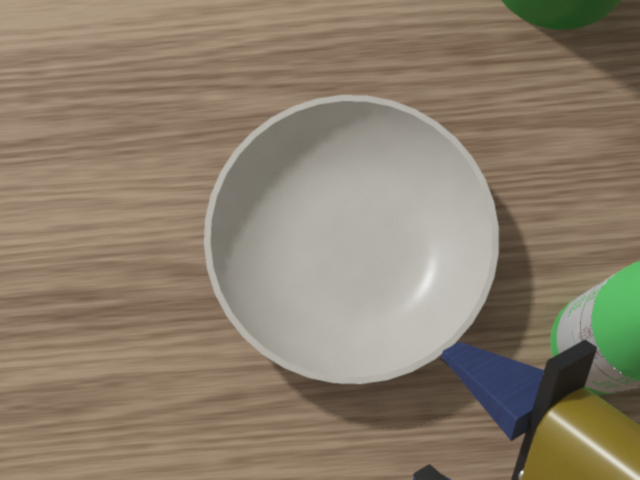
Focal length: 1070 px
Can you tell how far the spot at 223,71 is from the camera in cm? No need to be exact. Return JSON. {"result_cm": 55}
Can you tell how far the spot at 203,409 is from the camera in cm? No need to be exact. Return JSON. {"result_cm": 51}
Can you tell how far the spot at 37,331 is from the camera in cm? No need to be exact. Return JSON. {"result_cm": 52}
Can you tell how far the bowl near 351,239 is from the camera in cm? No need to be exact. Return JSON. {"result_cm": 52}
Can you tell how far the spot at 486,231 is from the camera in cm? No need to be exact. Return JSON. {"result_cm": 50}
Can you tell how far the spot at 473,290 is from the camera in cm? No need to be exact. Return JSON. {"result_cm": 50}
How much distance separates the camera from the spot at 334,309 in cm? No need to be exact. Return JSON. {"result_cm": 52}
